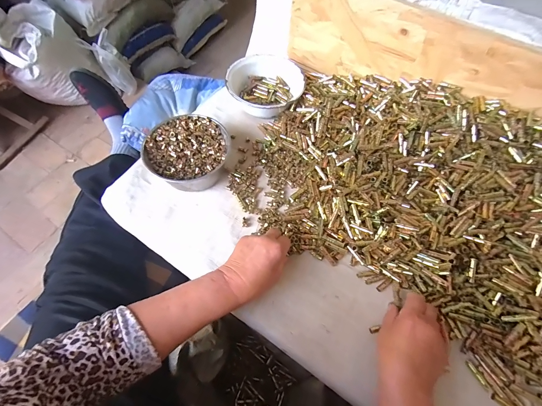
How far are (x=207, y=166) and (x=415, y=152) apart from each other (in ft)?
1.374

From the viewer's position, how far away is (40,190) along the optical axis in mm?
987

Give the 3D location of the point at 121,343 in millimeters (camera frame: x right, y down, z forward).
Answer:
(-167, 157, 294)

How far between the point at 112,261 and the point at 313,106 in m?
0.522

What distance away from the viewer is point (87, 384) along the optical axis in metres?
0.274

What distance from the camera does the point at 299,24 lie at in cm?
61.5

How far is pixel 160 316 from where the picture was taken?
1.037 ft

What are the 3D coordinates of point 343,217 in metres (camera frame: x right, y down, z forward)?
(0.132, 0.026, 0.480)

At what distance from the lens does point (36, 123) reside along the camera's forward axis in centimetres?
113.0

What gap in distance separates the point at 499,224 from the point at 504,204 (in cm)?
4.0

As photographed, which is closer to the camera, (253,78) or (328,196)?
(328,196)

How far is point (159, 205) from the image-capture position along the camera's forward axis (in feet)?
1.636

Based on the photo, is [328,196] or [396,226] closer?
[396,226]

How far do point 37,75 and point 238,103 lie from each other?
0.927m

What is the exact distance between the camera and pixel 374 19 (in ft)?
1.692

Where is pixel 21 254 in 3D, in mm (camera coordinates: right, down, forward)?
(-819, 170, 863)

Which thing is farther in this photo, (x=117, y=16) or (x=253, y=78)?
(x=117, y=16)

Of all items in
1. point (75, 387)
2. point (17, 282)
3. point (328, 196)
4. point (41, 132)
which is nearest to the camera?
point (75, 387)

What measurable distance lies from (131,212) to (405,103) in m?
0.585

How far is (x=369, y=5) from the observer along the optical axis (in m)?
0.505

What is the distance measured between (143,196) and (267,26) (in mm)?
542

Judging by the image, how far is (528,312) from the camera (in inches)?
15.20

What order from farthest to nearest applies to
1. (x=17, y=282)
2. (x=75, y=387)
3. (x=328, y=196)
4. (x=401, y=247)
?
(x=17, y=282) > (x=328, y=196) > (x=401, y=247) > (x=75, y=387)
